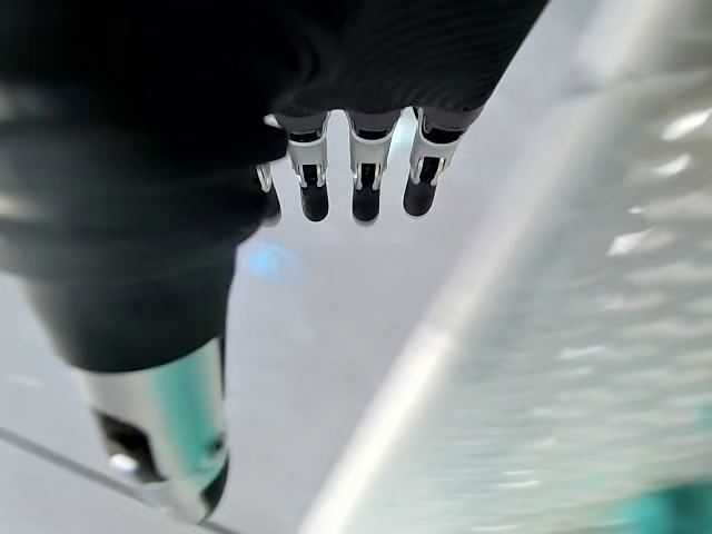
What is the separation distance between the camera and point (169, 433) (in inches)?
3.22

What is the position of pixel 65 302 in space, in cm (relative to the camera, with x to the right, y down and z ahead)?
(-4.7, 0.3, 6.0)

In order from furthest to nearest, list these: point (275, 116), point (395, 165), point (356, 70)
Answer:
1. point (395, 165)
2. point (275, 116)
3. point (356, 70)

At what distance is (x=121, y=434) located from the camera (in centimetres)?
7.8

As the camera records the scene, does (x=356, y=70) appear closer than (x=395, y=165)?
Yes

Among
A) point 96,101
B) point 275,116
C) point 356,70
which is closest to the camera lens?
point 96,101

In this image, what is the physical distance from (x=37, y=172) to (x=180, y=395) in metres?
0.048

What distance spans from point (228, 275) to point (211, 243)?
1.2 centimetres

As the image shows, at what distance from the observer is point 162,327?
0.068m

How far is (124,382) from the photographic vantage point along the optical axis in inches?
2.64

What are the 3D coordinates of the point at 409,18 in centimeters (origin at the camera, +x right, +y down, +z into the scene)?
(1.2, -4.5, 6.0)

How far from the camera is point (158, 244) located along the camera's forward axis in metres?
0.060

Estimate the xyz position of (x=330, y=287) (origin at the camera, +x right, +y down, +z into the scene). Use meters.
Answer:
(-0.009, 0.005, 0.463)

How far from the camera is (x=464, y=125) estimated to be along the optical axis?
0.101 m

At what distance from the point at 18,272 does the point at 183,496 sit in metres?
0.072

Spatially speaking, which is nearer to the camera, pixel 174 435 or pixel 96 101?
pixel 96 101

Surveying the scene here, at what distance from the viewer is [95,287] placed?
60 millimetres

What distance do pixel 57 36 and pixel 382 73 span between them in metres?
0.052

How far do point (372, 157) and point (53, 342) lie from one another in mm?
128

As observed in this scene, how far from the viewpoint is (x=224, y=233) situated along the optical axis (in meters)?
0.067

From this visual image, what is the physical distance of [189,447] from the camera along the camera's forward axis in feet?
0.295

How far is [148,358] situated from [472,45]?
86 millimetres

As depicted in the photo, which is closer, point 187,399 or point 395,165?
point 187,399
